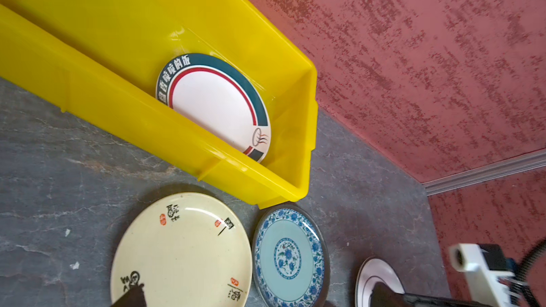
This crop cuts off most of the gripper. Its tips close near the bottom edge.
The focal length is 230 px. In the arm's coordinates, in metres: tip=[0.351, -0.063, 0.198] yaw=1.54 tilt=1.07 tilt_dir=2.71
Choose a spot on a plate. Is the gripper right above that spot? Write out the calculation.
Plate: at (217, 108)
Going straight down, the gripper lands at: (147, 295)
Gap right in the picture ~ 0.048 m
Gap up in the picture ~ 0.234 m
Picture right, in the arm's axes = (cos(yaw), sin(yaw)) = (cos(1.54), sin(1.54)) = (0.031, 1.000)
Picture up, in the arm's axes = (-sin(yaw), cos(yaw)) = (-1.000, 0.031)
Move = gap right * picture right + gap up * picture up = 0.048 * (0.031, 1.000) + 0.234 * (-1.000, 0.031) = (-0.233, 0.055) m
Goal = tip + move = (0.351, -0.063) + (-0.233, 0.055) = (0.118, -0.008) m
Length of the move = sqrt((-0.233)**2 + 0.055**2) = 0.239 m
Lined up (within 0.02 m)? 0.239 >= 0.02, so no
